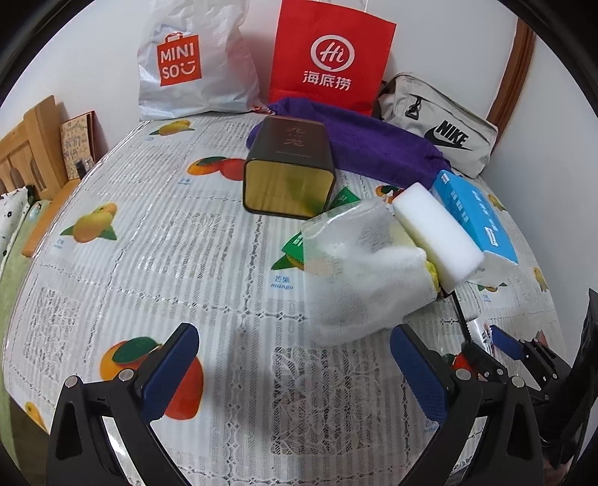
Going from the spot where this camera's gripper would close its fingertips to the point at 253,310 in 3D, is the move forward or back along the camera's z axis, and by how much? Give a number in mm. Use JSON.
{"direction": "forward", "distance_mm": 32}

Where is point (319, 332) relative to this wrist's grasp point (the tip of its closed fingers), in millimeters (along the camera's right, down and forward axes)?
(18, 18, 30)

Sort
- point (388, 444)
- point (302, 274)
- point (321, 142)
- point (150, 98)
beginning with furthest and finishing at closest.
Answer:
point (150, 98) → point (321, 142) → point (302, 274) → point (388, 444)

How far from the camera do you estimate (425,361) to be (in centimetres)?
7.3

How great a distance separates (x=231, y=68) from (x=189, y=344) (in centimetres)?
42.3

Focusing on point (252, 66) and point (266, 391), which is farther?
point (252, 66)

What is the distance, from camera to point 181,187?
230 mm

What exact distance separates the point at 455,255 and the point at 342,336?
0.10 meters

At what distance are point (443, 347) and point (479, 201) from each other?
20.6 cm

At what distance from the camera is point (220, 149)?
28.7cm

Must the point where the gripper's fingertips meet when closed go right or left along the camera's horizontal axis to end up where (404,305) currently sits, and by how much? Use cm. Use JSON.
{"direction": "right", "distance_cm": 7.3}

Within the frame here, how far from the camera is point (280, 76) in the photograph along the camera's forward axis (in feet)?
1.17

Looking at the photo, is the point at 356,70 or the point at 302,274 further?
the point at 356,70

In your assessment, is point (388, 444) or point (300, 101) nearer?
point (388, 444)

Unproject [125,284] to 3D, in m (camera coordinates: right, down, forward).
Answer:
(-0.141, 0.020, 0.152)

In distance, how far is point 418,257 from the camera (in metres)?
0.14

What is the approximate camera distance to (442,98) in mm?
355

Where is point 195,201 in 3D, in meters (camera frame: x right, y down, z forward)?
(-0.105, -0.062, 0.220)

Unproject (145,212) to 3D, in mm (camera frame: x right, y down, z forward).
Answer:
(-157, -49, 200)

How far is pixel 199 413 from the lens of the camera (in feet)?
0.37

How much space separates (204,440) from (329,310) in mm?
128

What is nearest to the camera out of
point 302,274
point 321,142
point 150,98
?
point 302,274

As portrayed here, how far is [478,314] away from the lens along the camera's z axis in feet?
0.63

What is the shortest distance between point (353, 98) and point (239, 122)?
244 millimetres

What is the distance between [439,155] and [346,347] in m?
0.43

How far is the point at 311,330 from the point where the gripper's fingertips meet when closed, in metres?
0.04

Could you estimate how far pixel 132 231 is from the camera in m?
0.18
